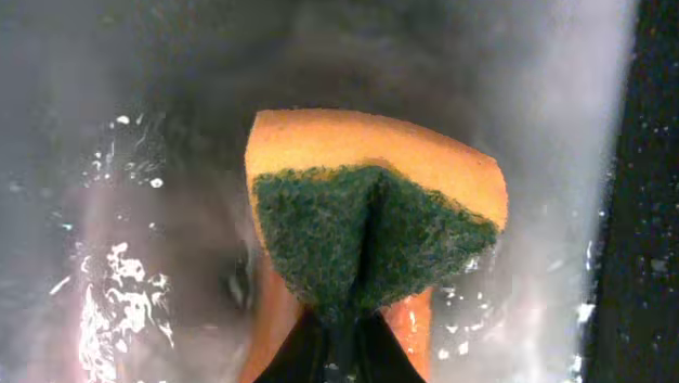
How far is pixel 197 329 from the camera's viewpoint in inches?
3.79

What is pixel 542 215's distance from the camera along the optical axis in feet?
0.337

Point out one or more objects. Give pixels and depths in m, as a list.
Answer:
- sponge (370, 231): 0.073 m

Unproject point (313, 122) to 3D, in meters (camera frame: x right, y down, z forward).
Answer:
(-0.005, -0.013, 0.065)

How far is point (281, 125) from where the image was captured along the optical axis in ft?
0.212

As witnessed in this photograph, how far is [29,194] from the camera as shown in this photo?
3.43 inches

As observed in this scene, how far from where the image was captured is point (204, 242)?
9.3cm

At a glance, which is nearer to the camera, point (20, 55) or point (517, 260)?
point (20, 55)

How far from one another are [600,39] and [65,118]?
0.466 feet

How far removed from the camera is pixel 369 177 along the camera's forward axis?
0.207 ft

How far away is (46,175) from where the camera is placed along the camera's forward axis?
8.7 cm

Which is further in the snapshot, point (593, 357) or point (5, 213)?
point (593, 357)

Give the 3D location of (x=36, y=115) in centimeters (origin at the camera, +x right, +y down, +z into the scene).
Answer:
(-7.3, -1.8, 8.4)

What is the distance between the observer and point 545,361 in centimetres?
11.1

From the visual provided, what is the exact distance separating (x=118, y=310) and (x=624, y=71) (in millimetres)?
155

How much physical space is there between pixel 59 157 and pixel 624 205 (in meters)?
0.154
